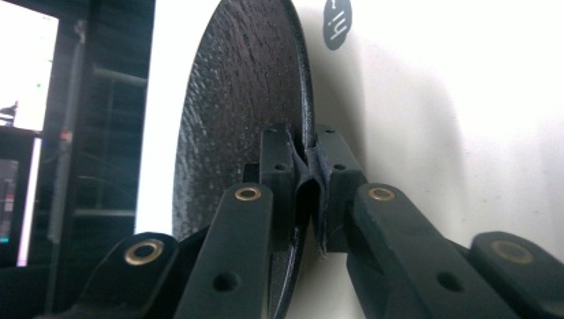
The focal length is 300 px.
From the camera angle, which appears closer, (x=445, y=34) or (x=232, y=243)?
(x=232, y=243)

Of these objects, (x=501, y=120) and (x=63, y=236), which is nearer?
(x=501, y=120)

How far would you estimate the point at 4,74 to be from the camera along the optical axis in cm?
137.2

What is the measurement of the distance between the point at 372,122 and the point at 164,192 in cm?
31.8

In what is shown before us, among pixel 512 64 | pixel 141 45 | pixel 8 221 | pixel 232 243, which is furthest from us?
pixel 141 45

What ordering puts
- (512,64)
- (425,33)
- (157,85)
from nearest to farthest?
(512,64) → (425,33) → (157,85)

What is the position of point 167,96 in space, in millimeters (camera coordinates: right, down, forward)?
(-164, -91, 421)

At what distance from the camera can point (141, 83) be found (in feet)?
5.954

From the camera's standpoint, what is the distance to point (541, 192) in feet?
0.277

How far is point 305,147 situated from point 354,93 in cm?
5.7

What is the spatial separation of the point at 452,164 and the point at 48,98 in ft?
6.157

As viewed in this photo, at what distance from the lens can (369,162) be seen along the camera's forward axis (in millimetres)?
132

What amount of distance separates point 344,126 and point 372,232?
8.5 cm

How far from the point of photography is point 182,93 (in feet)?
1.200

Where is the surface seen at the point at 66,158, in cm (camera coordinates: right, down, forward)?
(-108.8, -0.4, 147.0)

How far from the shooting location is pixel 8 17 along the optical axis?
1.404 m

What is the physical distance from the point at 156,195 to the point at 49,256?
1463mm

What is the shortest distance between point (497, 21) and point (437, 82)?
2.5 cm

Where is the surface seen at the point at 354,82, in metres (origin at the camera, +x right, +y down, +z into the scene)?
(0.035, -0.038, 0.145)

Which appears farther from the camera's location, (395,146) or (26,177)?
(26,177)

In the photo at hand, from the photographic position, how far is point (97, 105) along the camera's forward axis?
1.691 m

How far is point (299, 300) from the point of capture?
6.13 inches

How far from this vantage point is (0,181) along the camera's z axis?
4.324 feet
